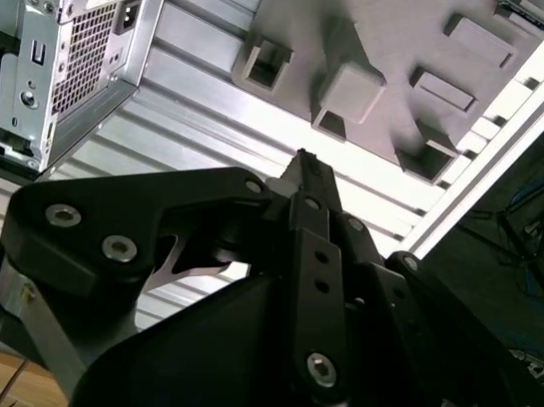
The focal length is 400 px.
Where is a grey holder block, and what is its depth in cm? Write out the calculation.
Pixel: (426, 166)
Edges: (411, 174), (441, 133)
Apparent span = sqrt((441 - 411)**2 + (174 - 133)**2) = 51 px
True span ~ 4.5 cm
Depth = focal length * true span / apparent span = 400 * 4.5 / 51 = 35.3 cm
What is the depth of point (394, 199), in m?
0.422
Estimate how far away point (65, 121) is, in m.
0.266
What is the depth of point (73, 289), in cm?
7.1
